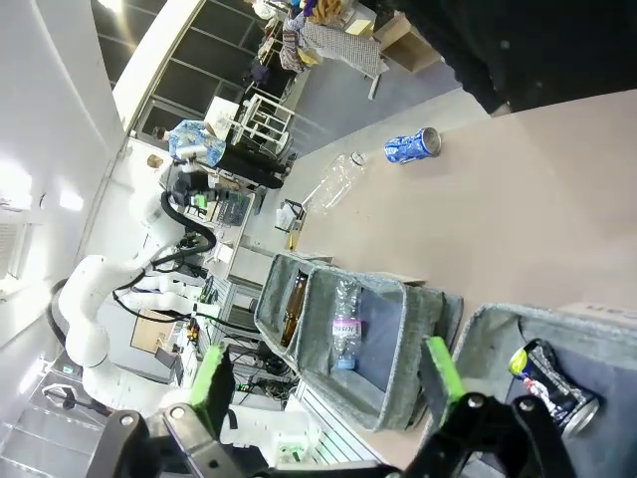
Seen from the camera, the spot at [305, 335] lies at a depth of 0.7 m.
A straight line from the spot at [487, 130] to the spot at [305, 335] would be 0.5 m long.
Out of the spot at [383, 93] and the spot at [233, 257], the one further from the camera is the spot at [383, 93].
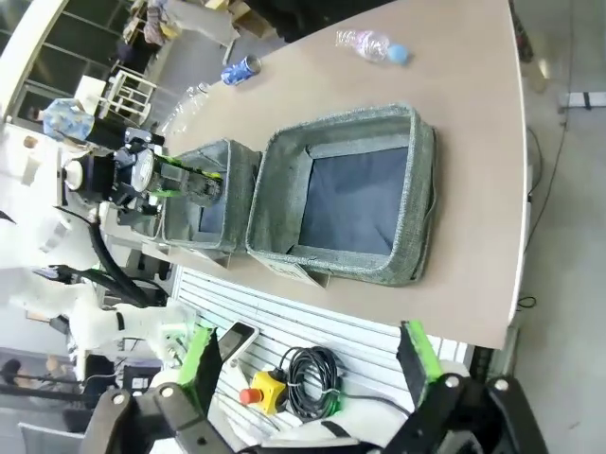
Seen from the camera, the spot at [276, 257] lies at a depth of 0.5 m.
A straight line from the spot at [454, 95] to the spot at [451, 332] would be 0.3 m long.
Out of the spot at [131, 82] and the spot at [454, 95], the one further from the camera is the spot at [131, 82].
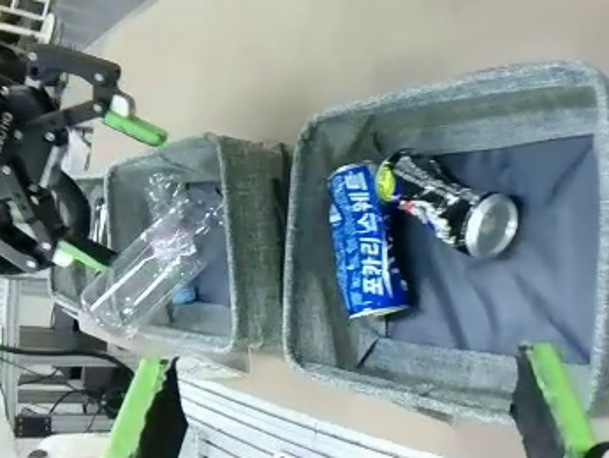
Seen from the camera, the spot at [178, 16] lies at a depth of 1.0 m.
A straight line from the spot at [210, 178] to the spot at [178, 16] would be 0.4 m long.
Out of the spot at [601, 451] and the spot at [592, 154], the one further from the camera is the spot at [592, 154].
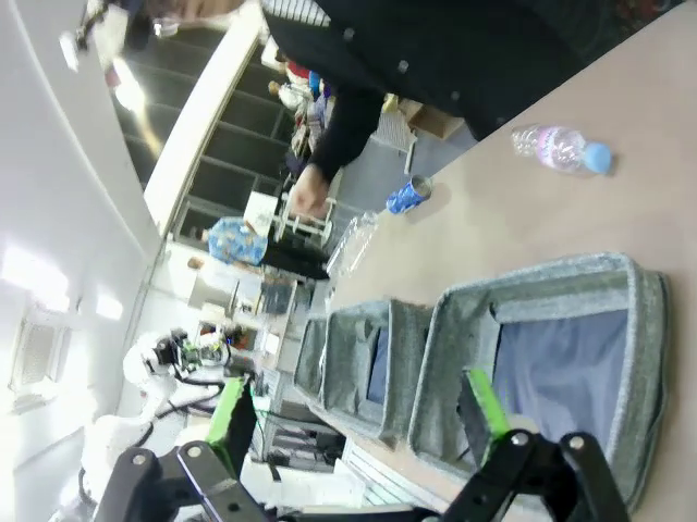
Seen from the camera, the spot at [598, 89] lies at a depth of 0.4 m.
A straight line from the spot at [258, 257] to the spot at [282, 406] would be 2.5 m long.
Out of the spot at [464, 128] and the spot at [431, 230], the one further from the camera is the spot at [464, 128].
